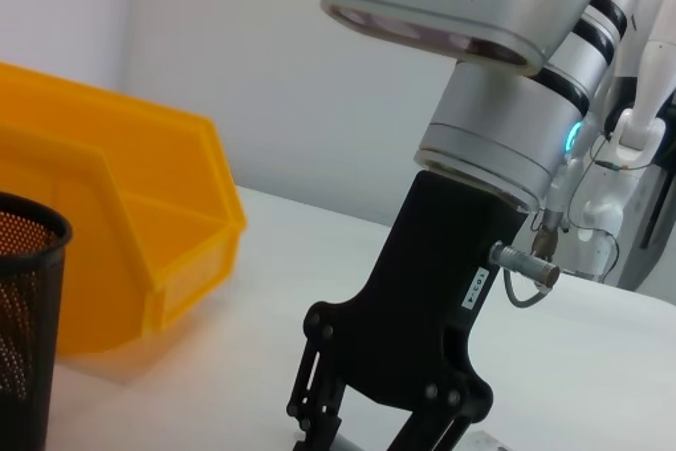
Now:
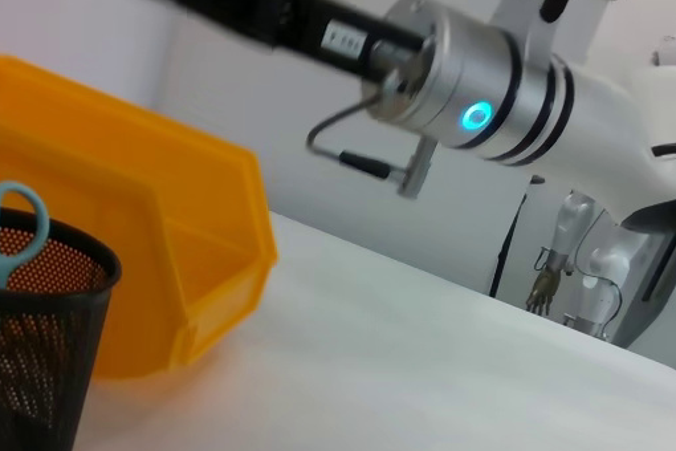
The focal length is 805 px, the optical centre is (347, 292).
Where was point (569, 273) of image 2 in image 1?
[566, 231]
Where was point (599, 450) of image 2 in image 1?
[588, 382]
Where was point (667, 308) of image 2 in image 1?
[666, 253]
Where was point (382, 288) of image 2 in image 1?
[363, 250]
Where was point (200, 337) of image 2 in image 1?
[171, 303]
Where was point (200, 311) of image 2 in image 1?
[166, 275]
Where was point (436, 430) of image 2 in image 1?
hidden
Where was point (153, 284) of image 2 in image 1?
[114, 252]
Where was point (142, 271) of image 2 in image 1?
[102, 240]
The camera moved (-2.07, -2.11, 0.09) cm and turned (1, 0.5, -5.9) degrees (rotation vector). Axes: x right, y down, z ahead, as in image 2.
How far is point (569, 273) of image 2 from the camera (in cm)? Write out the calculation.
Same point in image 1: (566, 231)
Lens distortion: small
Without the rotation = (566, 231) rotated by (-1, -0.5, 5.9) degrees = (563, 268)
Parallax in x = 563 - 569 = -6 px, too small to triangulate
Estimated depth ≈ 236.4 cm
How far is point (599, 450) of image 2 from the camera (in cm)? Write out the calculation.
Same point in image 1: (588, 382)
Lens distortion: small
Without the rotation = (588, 382) rotated by (-1, -0.5, 5.9) degrees = (570, 420)
Parallax in y = 420 - 450 = -30 px
Pixels from centre = 420 - 292 = 128 px
Depth = (focal length · move down - pixels from centre · move ahead) / parallax = (805 · (-2.11) - 128 · 0.09) / (-30) = (-1698.55 - 11.52) / (-30) = -1710.07 / (-30) = 57.0 cm
